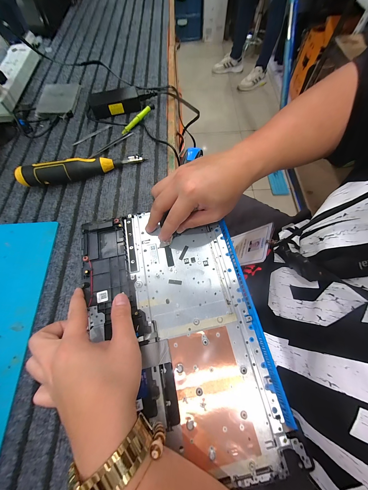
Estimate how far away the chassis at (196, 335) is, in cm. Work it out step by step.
Edge pixels: (141, 212), (240, 489)
Real size ≈ 40.8 cm
Size in pixels = √((240 - 141)² + (489 - 212)²) = 294 px
Focal length ≈ 180 px
Distance from the camera = focal length · real size / size in pixels = 180 · 40.8 / 294 = 25.0 cm
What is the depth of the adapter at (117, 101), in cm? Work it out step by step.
Edge pixels: (88, 107), (139, 98)
Real size ≈ 11.8 cm
Size in pixels = √((139 - 88)² + (107 - 98)²) = 52 px
Distance from the camera = focal length · real size / size in pixels = 180 · 11.8 / 52 = 40.8 cm
